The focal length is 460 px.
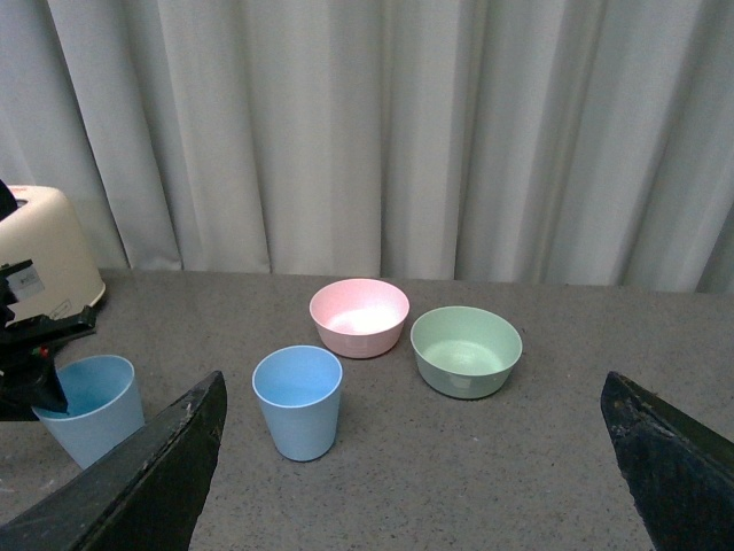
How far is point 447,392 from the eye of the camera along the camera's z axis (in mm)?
474

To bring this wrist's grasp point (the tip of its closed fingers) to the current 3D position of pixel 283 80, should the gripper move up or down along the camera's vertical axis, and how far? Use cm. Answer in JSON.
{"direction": "up", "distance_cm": 27.3}

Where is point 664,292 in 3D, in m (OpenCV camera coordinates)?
(0.438, 0.016, 0.669)

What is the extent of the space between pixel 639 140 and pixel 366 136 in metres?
0.351

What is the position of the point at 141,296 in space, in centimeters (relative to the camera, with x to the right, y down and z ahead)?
(-33.0, 2.3, 66.3)

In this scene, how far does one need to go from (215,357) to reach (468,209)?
0.411 m

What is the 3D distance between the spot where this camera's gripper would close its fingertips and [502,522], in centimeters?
33.0

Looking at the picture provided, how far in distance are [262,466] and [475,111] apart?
504 millimetres

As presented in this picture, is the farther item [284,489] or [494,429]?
[494,429]

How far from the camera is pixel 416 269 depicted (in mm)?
712

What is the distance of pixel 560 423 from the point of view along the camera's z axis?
454 mm

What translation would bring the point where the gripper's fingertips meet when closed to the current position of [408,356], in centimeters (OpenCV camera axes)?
(4.1, 6.7, 44.3)

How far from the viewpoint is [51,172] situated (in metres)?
0.634

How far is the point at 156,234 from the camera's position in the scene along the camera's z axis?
2.274 ft

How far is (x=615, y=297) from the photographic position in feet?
2.155

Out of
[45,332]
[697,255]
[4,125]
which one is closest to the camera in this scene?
[45,332]

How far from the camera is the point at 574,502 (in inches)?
14.93

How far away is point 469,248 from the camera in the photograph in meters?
0.712

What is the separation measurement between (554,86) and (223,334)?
0.516 m

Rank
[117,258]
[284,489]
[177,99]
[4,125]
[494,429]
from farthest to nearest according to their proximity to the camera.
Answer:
[117,258] → [4,125] → [177,99] → [494,429] → [284,489]

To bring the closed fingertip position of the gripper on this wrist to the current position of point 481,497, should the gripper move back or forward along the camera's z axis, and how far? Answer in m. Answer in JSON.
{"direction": "forward", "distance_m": 0.283}

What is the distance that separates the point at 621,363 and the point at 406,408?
0.872ft

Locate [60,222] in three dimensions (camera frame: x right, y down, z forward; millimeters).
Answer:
(-377, -72, 555)

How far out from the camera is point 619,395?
93 millimetres

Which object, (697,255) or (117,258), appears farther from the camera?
(117,258)

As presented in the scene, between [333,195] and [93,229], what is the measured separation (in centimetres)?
37.9

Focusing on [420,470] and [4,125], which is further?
[4,125]
